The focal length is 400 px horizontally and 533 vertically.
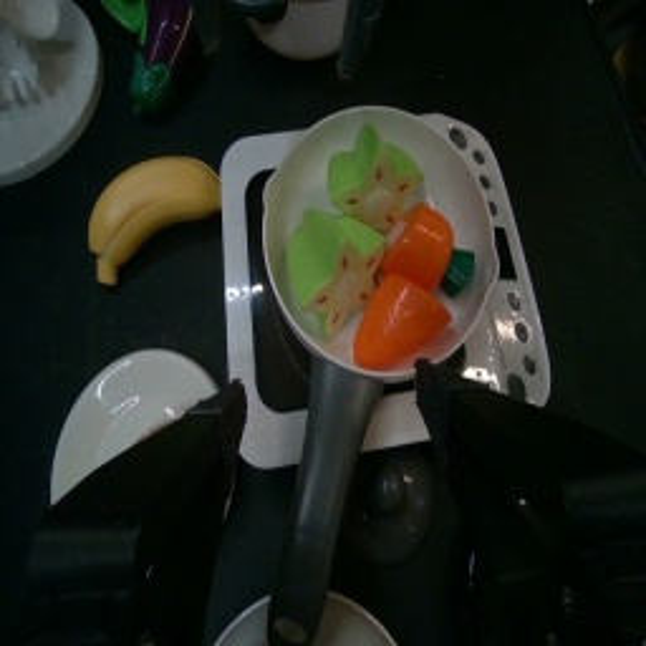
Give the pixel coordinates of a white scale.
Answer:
(513, 293)

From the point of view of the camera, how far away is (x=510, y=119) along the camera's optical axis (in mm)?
302

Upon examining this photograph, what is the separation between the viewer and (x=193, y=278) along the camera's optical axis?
26.4cm

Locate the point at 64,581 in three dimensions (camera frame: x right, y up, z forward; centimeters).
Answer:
(-4.5, -3.3, 6.8)

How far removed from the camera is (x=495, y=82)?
311 mm

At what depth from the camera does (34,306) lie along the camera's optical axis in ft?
0.847

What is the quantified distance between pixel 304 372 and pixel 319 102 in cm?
16.2

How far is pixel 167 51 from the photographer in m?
0.287

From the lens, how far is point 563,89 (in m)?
0.312

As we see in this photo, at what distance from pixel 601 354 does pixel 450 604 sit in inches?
6.14

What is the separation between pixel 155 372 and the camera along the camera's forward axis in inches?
9.37

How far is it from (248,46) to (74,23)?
138 millimetres

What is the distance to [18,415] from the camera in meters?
0.241

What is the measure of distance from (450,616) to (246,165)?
244mm

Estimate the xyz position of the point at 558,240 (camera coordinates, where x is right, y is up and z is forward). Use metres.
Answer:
(0.166, 0.045, 0.278)
